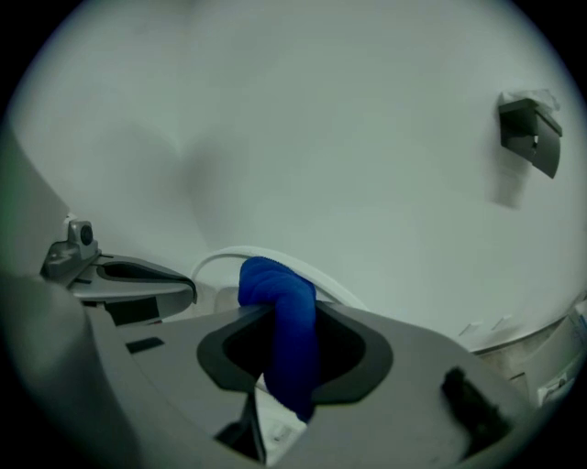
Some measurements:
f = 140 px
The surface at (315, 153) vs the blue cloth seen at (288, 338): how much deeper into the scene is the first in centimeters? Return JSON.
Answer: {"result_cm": 19.3}
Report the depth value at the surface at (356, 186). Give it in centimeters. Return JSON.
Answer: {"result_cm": 26.4}
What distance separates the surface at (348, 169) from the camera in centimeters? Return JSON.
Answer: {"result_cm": 26.4}
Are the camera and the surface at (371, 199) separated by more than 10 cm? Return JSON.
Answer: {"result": true}
